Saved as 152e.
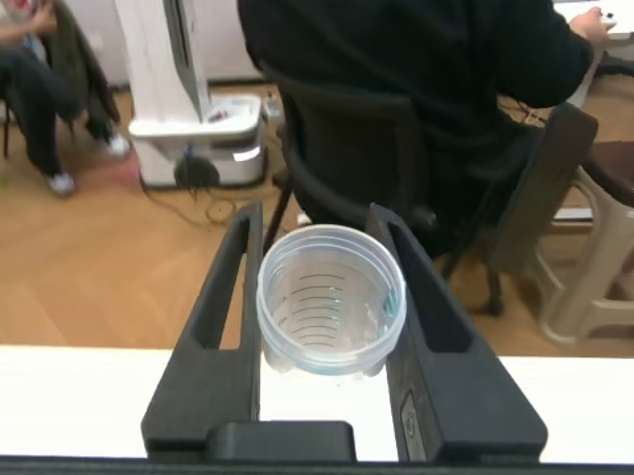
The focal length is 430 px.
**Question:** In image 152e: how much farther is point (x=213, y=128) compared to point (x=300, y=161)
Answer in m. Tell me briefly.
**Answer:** Roughly 0.73 m farther from the camera.

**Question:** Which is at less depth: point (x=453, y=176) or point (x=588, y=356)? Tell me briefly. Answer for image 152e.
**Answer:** It's point (x=453, y=176).

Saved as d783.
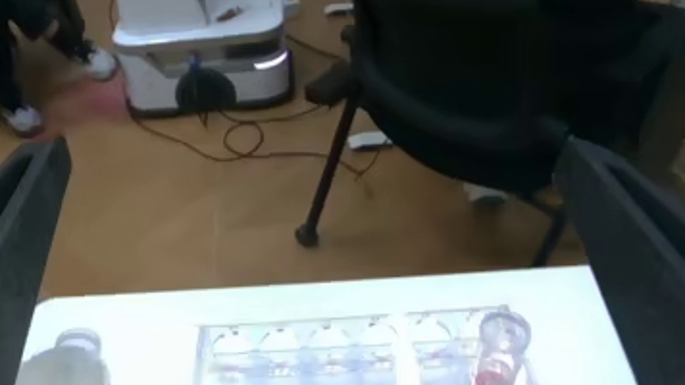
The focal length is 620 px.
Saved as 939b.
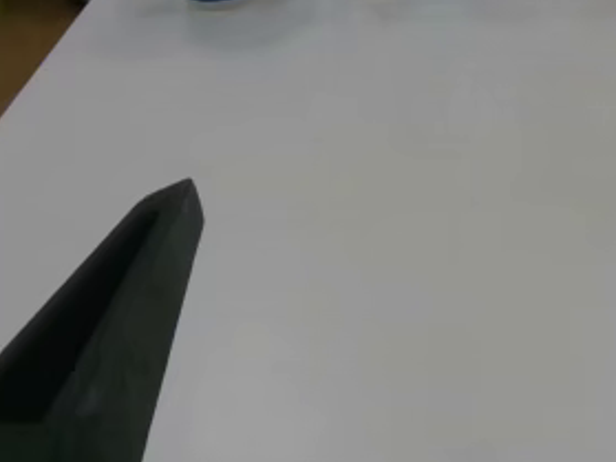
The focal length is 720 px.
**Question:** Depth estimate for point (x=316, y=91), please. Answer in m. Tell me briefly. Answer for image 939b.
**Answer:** Its depth is about 0.42 m.

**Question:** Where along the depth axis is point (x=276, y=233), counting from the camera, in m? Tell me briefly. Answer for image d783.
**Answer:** Its depth is about 1.65 m.

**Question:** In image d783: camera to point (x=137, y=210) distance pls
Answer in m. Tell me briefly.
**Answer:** It's 1.73 m away.

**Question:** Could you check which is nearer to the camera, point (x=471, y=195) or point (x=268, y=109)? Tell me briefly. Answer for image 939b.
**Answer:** Going with point (x=471, y=195).

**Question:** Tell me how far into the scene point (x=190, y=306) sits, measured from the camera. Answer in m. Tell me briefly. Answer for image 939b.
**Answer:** It's about 0.31 m away.

